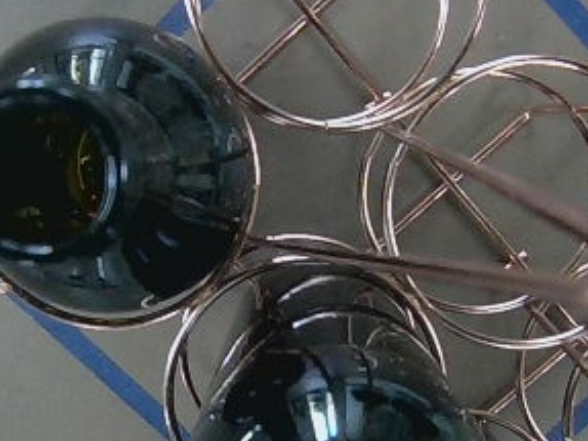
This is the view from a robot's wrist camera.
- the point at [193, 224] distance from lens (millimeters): 230
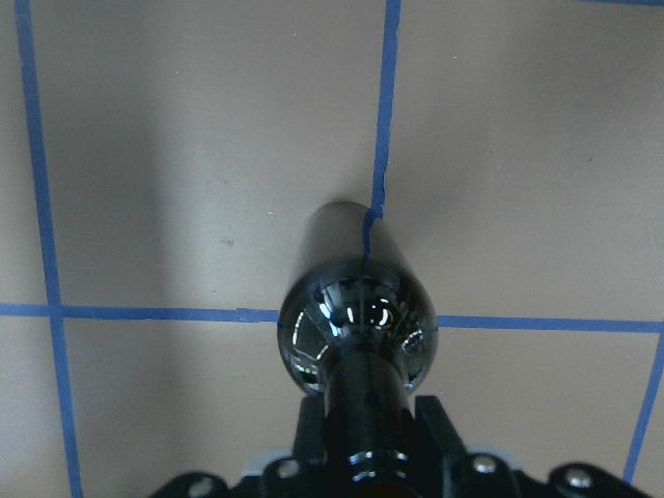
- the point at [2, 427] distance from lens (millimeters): 396
